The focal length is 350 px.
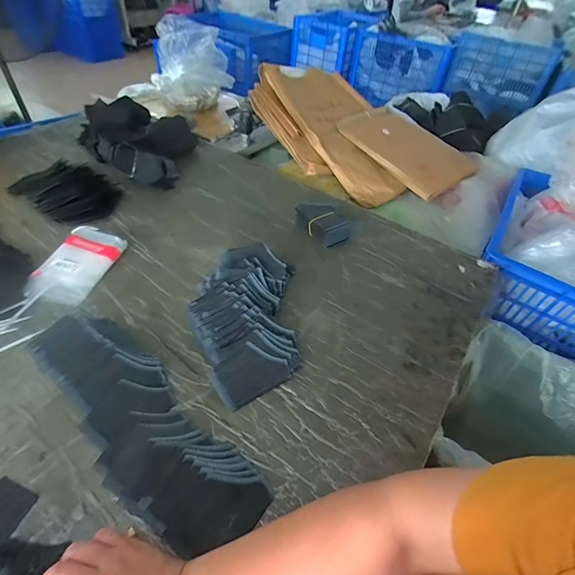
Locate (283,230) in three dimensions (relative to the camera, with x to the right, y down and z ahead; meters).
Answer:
(-0.008, -0.124, 0.758)

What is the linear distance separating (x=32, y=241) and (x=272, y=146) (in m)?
0.656

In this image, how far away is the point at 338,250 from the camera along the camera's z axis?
716 mm

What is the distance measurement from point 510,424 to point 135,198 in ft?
3.312

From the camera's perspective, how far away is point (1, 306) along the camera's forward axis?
1.840 ft

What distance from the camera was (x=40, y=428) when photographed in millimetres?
451

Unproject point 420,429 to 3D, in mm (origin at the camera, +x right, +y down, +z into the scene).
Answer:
(182, 194, 474)

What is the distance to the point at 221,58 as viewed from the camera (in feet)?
3.756

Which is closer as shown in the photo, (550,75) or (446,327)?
(446,327)

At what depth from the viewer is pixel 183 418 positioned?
1.536 ft

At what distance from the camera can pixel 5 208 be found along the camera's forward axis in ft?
2.402

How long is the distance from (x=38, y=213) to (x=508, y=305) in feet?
3.369

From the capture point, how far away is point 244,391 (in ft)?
1.612

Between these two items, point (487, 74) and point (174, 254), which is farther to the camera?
point (487, 74)

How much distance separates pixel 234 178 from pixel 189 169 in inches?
5.10

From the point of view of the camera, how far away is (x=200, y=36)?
3.419 ft

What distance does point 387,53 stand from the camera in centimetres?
222.2

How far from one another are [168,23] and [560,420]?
4.565ft

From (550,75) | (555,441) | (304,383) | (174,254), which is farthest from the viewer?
(550,75)

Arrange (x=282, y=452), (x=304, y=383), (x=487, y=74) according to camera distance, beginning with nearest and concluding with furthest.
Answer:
1. (x=282, y=452)
2. (x=304, y=383)
3. (x=487, y=74)

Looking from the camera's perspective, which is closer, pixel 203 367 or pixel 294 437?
pixel 294 437

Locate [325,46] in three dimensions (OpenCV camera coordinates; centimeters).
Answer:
(26.0, -163.1, 234.9)

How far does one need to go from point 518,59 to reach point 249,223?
2.099 m
